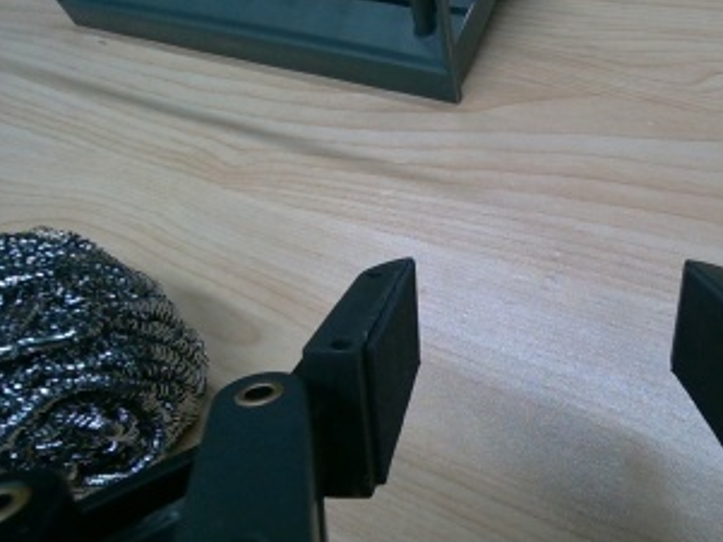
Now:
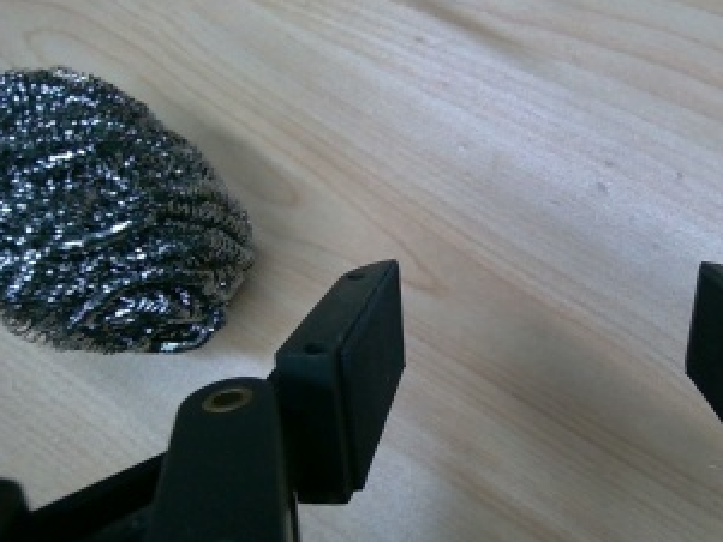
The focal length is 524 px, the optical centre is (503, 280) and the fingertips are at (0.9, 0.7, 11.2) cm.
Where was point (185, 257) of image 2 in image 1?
[126, 368]
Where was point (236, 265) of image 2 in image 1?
[183, 384]
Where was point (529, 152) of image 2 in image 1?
[479, 262]
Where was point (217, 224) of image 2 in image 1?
[167, 342]
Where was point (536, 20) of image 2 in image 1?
[472, 165]
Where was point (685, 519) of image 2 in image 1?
out of view
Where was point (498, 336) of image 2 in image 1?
[467, 436]
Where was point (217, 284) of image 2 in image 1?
[159, 398]
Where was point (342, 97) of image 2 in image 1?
[304, 246]
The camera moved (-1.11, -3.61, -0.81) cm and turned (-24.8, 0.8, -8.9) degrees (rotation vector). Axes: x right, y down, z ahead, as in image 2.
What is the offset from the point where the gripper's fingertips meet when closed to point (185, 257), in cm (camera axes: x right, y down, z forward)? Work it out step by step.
Match in image 1: (126, 368)
Lens distortion: small
With the camera's turn undone = (126, 368) rotated by (24.8, -0.8, 8.9) degrees = (105, 72)
Parallax in y = 72 − 257 = -185 px
Pixels from centre = 72 − 280 = -208 px
Depth = (focal length × move down − pixels from centre × move ahead) ÷ parallax = (524 × (-3.61) − (-208) × (-0.81)) ÷ (-185) = (-1891.64 − 168.48) ÷ (-185) = -2060.12 ÷ (-185) = 11.1 cm
Right of the camera = (x − centre x) × depth ÷ focal length = (185 − 503) × 11.1 ÷ 524 = -6.7 cm
Down from the camera = (y − centre y) × depth ÷ focal length = (257 − 280) × 11.1 ÷ 524 = -0.5 cm
Offset = (right, down, depth) − fingertips = (-6.7, -0.5, 11.1) − (0.9, 0.7, 11.2) = (-7.6, -1.2, -0.1) cm
Would the fingertips close on that exact spot? no
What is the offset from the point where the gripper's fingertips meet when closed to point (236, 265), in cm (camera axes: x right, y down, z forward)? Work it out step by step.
Match in image 1: (183, 384)
Lens distortion: small
With the camera's turn undone = (183, 384) rotated by (24.8, -0.8, 8.9) degrees = (169, 100)
Parallax in y = 100 − 265 = -165 px
Pixels from centre = 100 − 280 = -180 px
Depth = (focal length × move down − pixels from centre × move ahead) ÷ parallax = (524 × (-3.61) − (-180) × (-0.81)) ÷ (-165) = (-1891.64 − 145.8) ÷ (-165) = -2037.44 ÷ (-165) = 12.3 cm
Right of the camera = (x − centre x) × depth ÷ focal length = (236 − 503) × 12.3 ÷ 524 = -6.3 cm
Down from the camera = (y − centre y) × depth ÷ focal length = (265 − 280) × 12.3 ÷ 524 = -0.4 cm
Offset = (right, down, depth) − fingertips = (-6.3, -0.4, 12.3) − (0.9, 0.7, 11.2) = (-7.2, -1.1, 1.1) cm
Would the fingertips close on that exact spot? no
